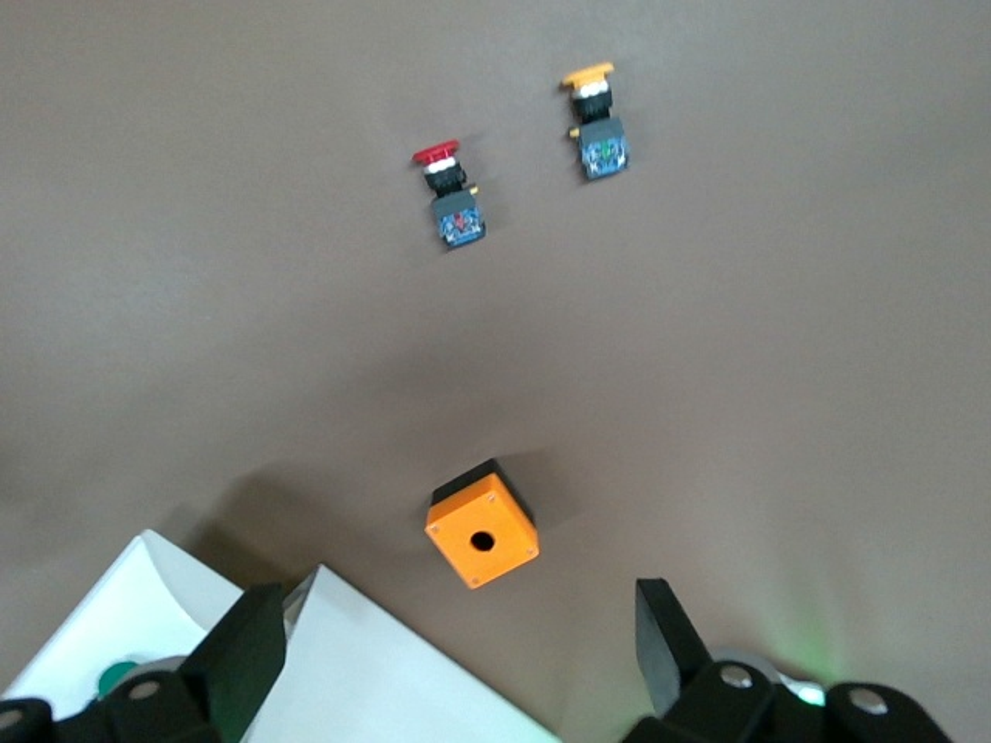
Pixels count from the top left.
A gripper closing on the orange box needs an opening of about eight centimetres.
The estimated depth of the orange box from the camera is fifty-two centimetres.
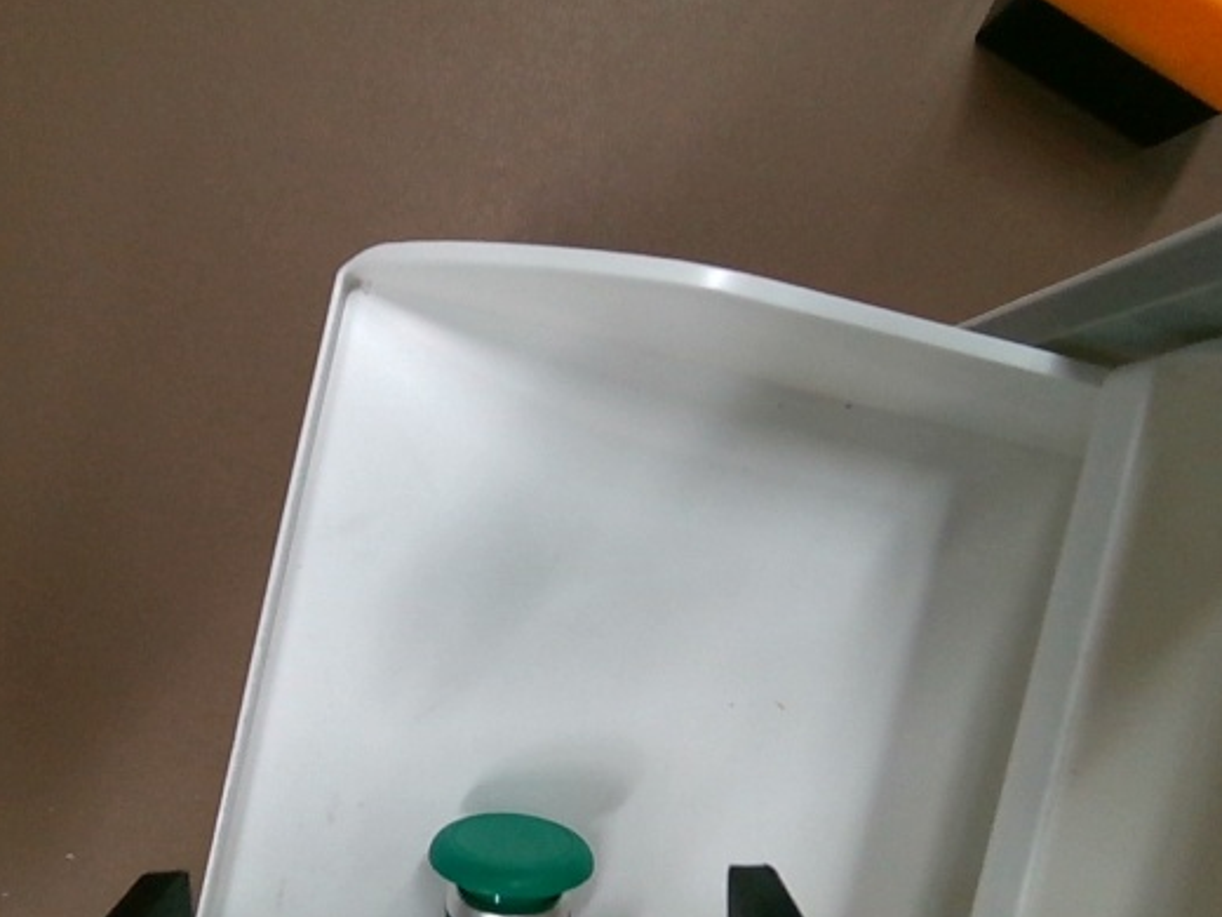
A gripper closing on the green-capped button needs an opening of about four centimetres.
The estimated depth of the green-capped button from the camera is twenty centimetres.
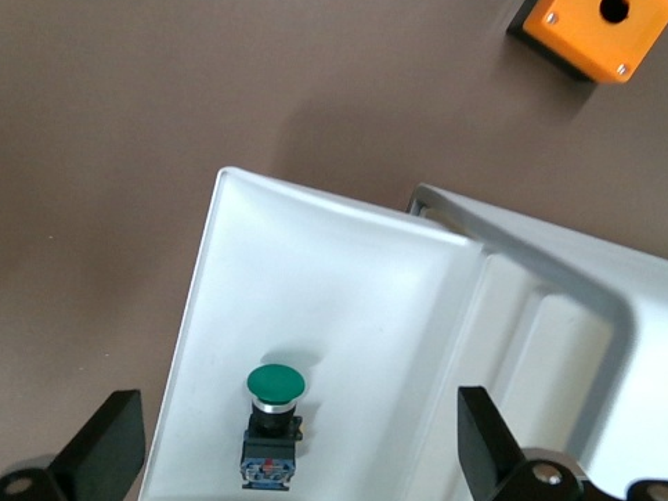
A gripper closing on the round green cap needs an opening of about four centimetres.
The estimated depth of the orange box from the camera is thirty-six centimetres.
